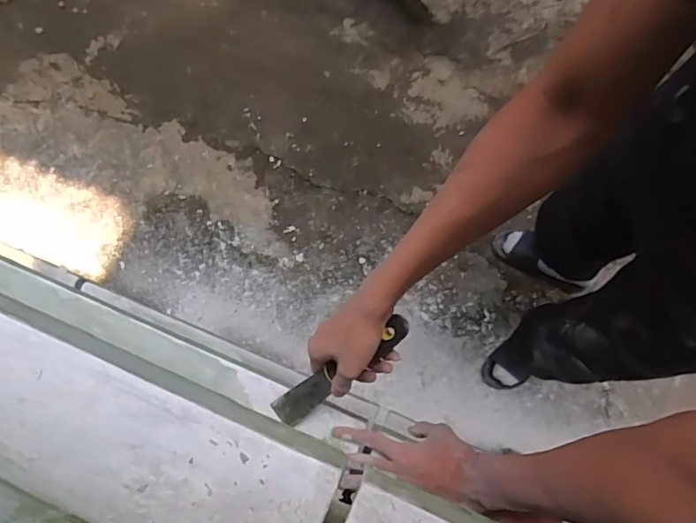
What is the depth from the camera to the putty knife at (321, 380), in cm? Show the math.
Edge pixels: (279, 417), (406, 319)
Physical size across the line of sight ~ 18.0 cm
Apparent size = sqrt((406 - 279)**2 + (417 - 319)**2) = 160 px
Focal length ~ 500 px
Depth = focal length * physical size / apparent size = 500 * 18.0 / 160 = 56.2 cm
